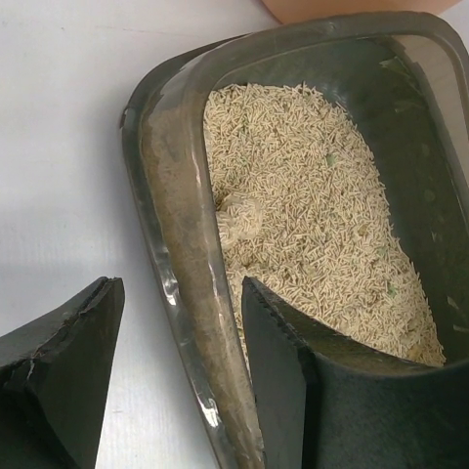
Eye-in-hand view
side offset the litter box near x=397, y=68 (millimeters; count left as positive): -173
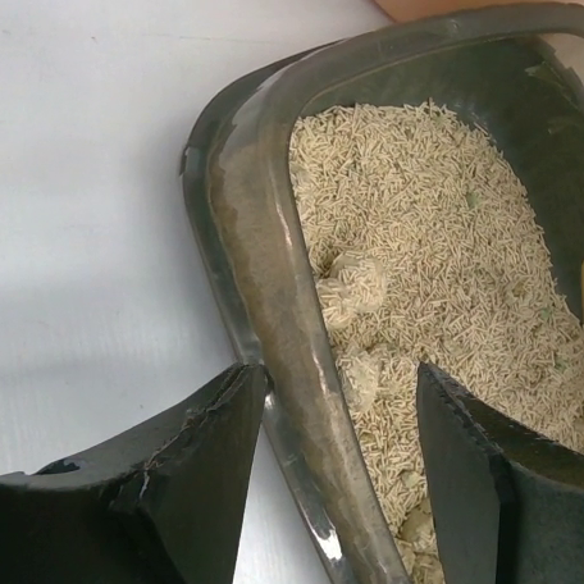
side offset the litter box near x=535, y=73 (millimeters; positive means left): -122
